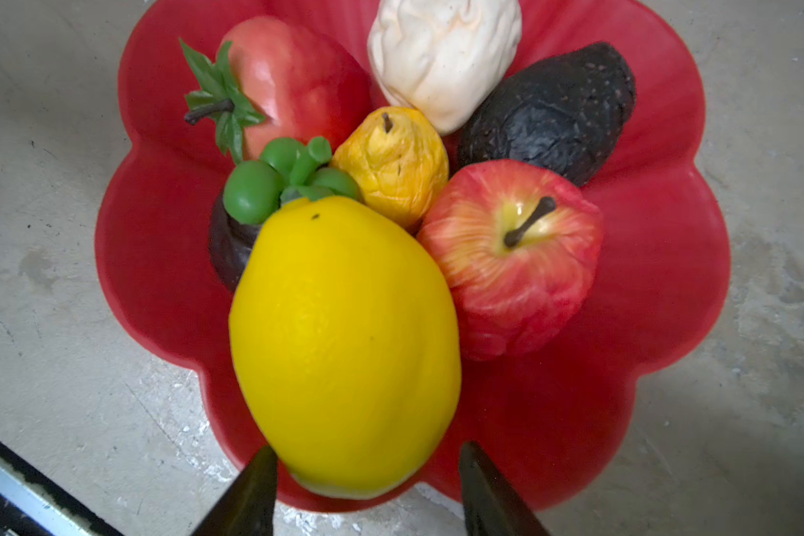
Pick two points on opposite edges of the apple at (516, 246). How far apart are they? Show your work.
Physical size ~ 6.2 cm
Edge pixels: (484, 162), (552, 338)
Size in the image = sqrt((552 - 484)**2 + (338 - 162)**2) = 189 px
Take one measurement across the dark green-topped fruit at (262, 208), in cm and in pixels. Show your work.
Physical size ~ 5.4 cm
Edge pixels: (208, 247), (323, 166)
Size in the image = sqrt((323 - 208)**2 + (247 - 166)**2) = 141 px
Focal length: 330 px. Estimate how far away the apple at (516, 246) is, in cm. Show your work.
Distance from the camera = focal length * physical size / size in the image = 330 * 6.2 / 189 = 10.8 cm
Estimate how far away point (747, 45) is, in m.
0.208
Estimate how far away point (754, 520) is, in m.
0.164
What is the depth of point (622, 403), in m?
0.119
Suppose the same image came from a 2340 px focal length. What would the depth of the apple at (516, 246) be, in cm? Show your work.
Distance from the camera = focal length * physical size / size in the image = 2340 * 6.2 / 189 = 76.8 cm
